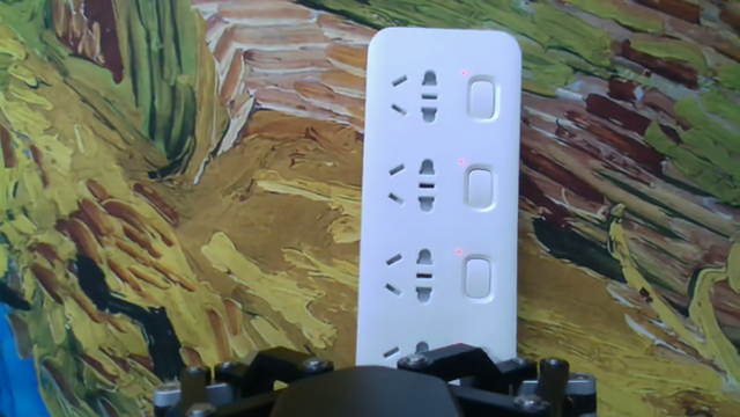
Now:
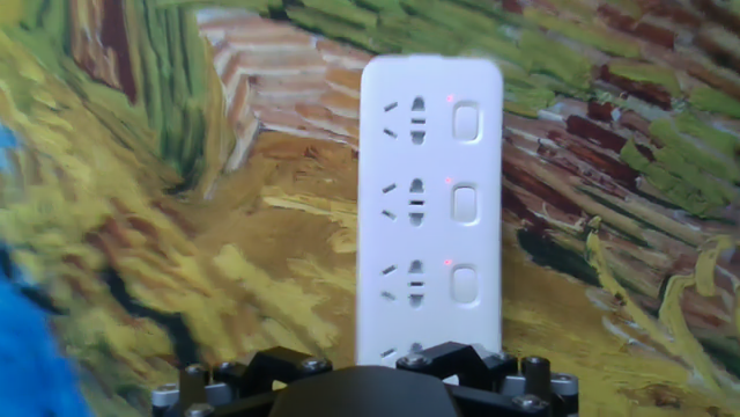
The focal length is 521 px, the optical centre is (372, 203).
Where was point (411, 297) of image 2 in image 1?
[417, 290]
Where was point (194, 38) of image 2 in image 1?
[186, 12]
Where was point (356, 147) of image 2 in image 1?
[361, 129]
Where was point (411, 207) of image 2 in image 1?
[420, 191]
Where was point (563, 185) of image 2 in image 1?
[583, 170]
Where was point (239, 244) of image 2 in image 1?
[230, 233]
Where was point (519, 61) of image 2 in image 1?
[535, 37]
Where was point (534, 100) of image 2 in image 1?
[552, 77]
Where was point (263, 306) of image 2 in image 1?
[252, 302]
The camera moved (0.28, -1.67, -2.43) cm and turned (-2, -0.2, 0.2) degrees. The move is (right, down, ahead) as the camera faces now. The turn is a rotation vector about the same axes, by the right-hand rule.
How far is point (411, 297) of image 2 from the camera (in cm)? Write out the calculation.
Match in image 1: (417, 290)
Lens distortion: small
Without the rotation = (417, 290) rotated by (2, 0.2, -0.2) degrees = (419, 271)
Disparity in y = 271 - 297 = -26 px
Pixels from centre = 271 - 203 = 68 px
Depth = (focal length · move down - pixels from centre · move ahead) / disparity = (521 · (-1.67) - 68 · (-2.43)) / (-26) = (-870.07 - (-165.24)) / (-26) = -704.83 / (-26) = 27.1 cm
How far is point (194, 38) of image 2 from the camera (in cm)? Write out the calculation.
Match in image 1: (186, 12)
Lens distortion: small
Without the rotation = (186, 12) rotated by (2, 0.2, -0.2) degrees = (185, -8)
Disparity in y = -8 - 38 = -46 px
Pixels from centre = -8 - 203 = -211 px
Depth = (focal length · move down - pixels from centre · move ahead) / disparity = (521 · (-1.67) - (-211) · (-2.43)) / (-46) = (-870.07 - 512.73) / (-46) = -1382.8 / (-46) = 30.1 cm
